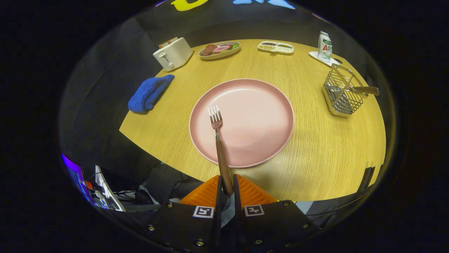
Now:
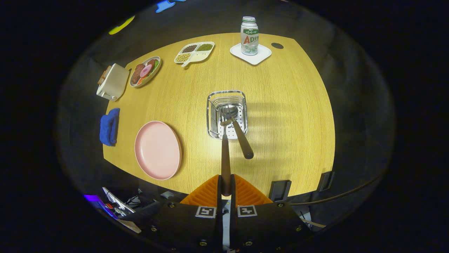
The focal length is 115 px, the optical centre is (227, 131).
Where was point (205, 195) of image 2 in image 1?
on the gripper
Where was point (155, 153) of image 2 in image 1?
[231, 121]
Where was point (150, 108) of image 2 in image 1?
[230, 76]
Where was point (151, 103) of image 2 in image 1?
[231, 72]
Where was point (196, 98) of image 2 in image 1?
[293, 76]
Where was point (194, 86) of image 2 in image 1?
[288, 68]
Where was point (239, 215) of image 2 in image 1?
on the gripper
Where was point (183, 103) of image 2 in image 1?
[279, 77]
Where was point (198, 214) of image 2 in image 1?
on the gripper
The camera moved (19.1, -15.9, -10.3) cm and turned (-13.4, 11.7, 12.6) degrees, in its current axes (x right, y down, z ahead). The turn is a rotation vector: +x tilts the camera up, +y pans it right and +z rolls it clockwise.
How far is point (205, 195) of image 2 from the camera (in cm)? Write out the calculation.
Match in image 1: it moves with the camera, so can't triangulate
Estimated depth ≈ 9.0 cm
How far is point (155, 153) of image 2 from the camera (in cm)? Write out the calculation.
Match in image 1: (231, 121)
Lens distortion: too large to triangulate
Estimated depth ≈ 32.8 cm
